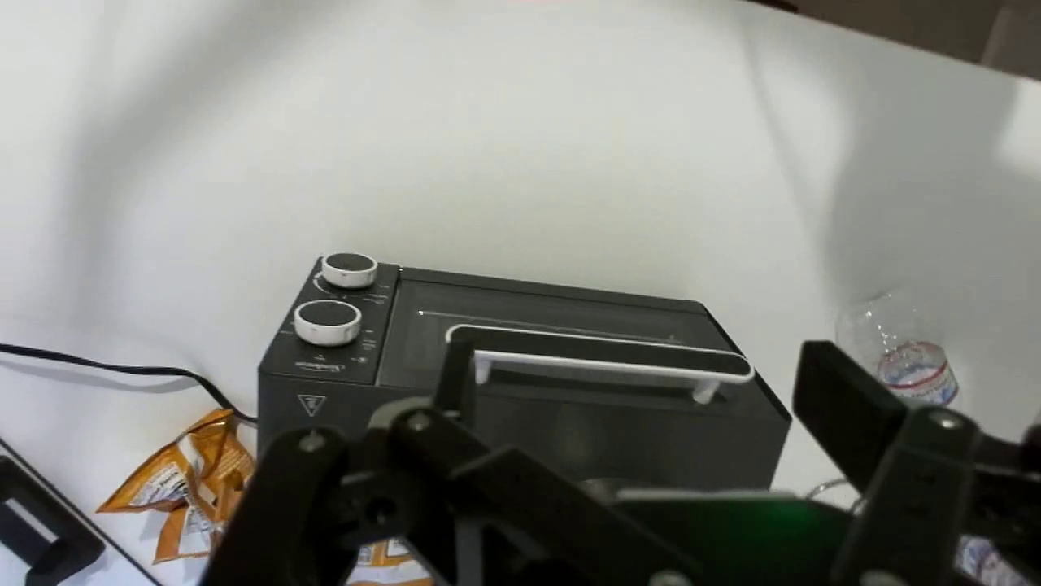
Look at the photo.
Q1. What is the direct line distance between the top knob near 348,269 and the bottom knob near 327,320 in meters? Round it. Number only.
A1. 0.08

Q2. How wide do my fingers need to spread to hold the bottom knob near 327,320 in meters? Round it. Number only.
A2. 0.04

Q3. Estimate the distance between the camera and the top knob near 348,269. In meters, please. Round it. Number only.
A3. 0.46

